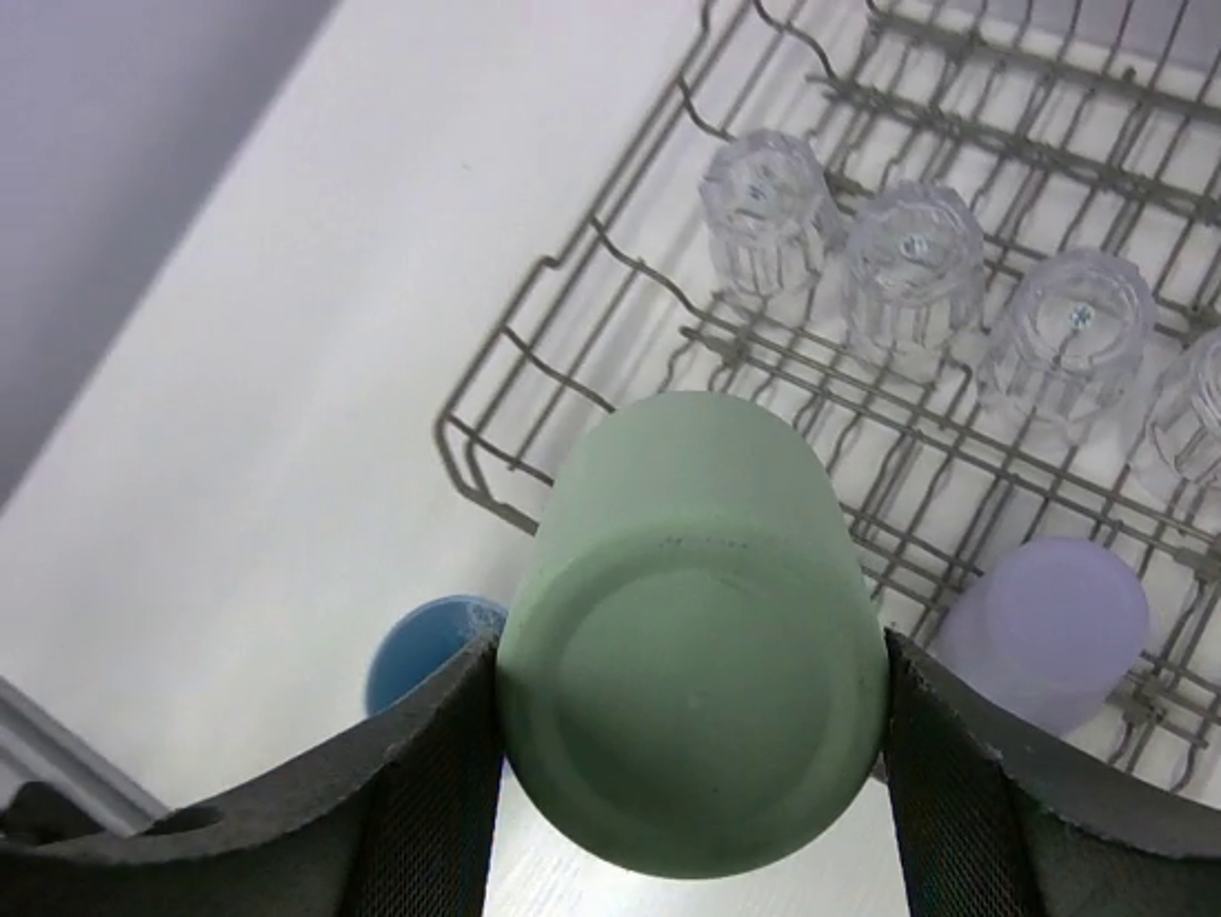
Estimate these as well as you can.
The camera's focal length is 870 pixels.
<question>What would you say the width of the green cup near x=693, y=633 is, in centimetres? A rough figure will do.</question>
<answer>Somewhere near 6 cm.</answer>
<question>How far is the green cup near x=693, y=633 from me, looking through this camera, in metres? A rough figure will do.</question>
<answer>Its depth is about 0.13 m.</answer>
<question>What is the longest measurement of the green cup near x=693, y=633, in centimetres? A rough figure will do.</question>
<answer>Maybe 9 cm.</answer>
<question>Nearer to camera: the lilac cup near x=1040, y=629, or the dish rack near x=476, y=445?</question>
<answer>The lilac cup is closer.</answer>
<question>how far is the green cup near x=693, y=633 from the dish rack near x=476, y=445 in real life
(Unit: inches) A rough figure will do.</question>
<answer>~18 in</answer>
